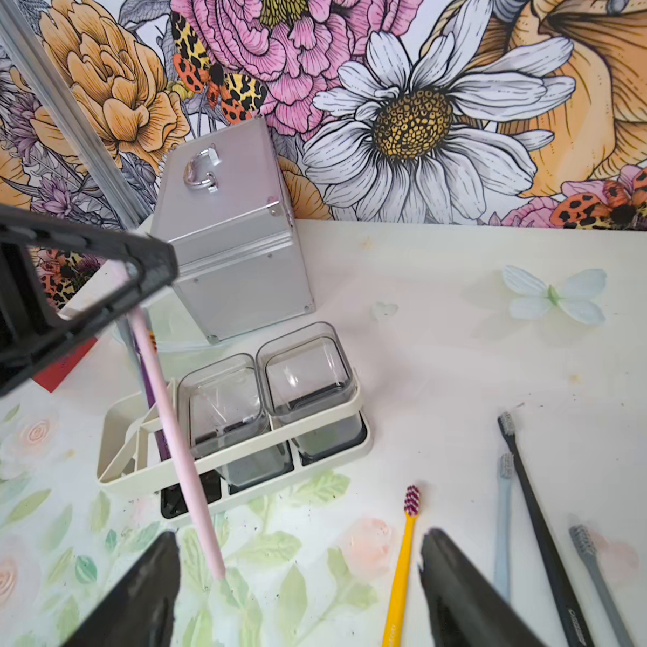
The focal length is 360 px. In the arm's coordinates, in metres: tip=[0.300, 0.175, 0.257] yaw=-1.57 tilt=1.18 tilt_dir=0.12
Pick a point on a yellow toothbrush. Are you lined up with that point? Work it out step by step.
Yellow toothbrush: pixel (397, 605)
Going straight down, the gripper lands at: (388, 623)
Offset right in the image: about 0.009 m
Offset up in the image: about 0.011 m
Image right, in the arm's axes = (cos(yaw), sin(yaw)) = (cos(-1.57), sin(-1.57)) = (0.001, -1.000)
Image up, in the arm's axes = (-sin(yaw), cos(yaw)) = (1.000, 0.001)
Move = offset right * image right + offset up * image up = 0.009 * (0.001, -1.000) + 0.011 * (1.000, 0.001) = (0.011, -0.009) m
Goal = tip + move = (0.300, 0.175) + (0.011, -0.009) = (0.311, 0.166) m
Distance to move = sqrt(0.011^2 + (-0.009)^2) = 0.014 m
Lined up (within 0.02 m)? 0.014 < 0.02, so yes
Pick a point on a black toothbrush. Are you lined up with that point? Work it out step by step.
Black toothbrush: pixel (569, 612)
Going straight down, the gripper lands at: (388, 623)
Offset right in the image: about 0.127 m
Offset up in the image: about 0.005 m
Image right, in the arm's axes = (cos(yaw), sin(yaw)) = (cos(-1.57), sin(-1.57)) = (0.001, -1.000)
Image up, in the arm's axes = (-sin(yaw), cos(yaw)) = (1.000, 0.001)
Move = offset right * image right + offset up * image up = 0.127 * (0.001, -1.000) + 0.005 * (1.000, 0.001) = (0.005, -0.127) m
Goal = tip + move = (0.300, 0.175) + (0.005, -0.127) = (0.305, 0.048) m
Distance to move = sqrt(0.005^2 + (-0.127)^2) = 0.127 m
Lined up (within 0.02 m)? 0.127 >= 0.02, so no
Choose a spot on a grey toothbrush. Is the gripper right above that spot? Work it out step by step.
Grey toothbrush: pixel (580, 535)
Going straight down, the gripper lands at: (388, 623)
Offset right in the image: about 0.151 m
Offset up in the image: about 0.049 m
Image right, in the arm's axes = (cos(yaw), sin(yaw)) = (cos(-1.57), sin(-1.57)) = (0.001, -1.000)
Image up, in the arm's axes = (-sin(yaw), cos(yaw)) = (1.000, 0.001)
Move = offset right * image right + offset up * image up = 0.151 * (0.001, -1.000) + 0.049 * (1.000, 0.001) = (0.049, -0.151) m
Goal = tip + move = (0.300, 0.175) + (0.049, -0.151) = (0.349, 0.024) m
Distance to move = sqrt(0.049^2 + (-0.151)^2) = 0.159 m
Lined up (within 0.02 m)? 0.159 >= 0.02, so no
